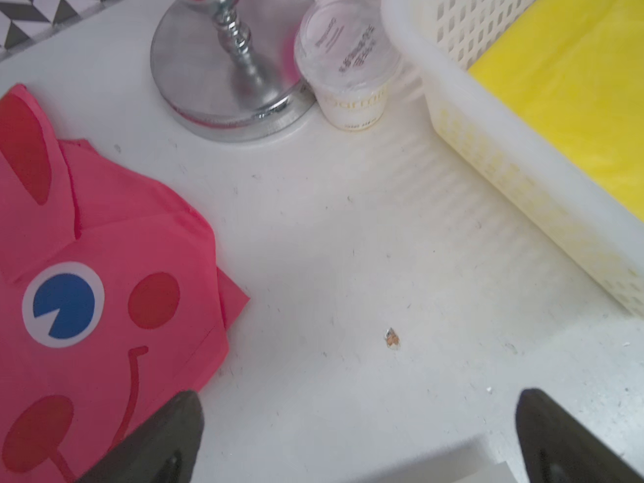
Question: How far is the small white-lidded jar in front of your fingers, counting only the direction they point (centimetres)? Just the number.
Answer: 17.0

Question: Give the vertical distance between the gripper's pointing direction and the small white-lidded jar in the hand-mounted camera view. In centimetres, please. Just the number. Positive means down.
Answer: -7.5

Question: how far do the fingers have to go forward to get to the pink raincoat
In centimetres, please. Just the number.
Answer: 12.0

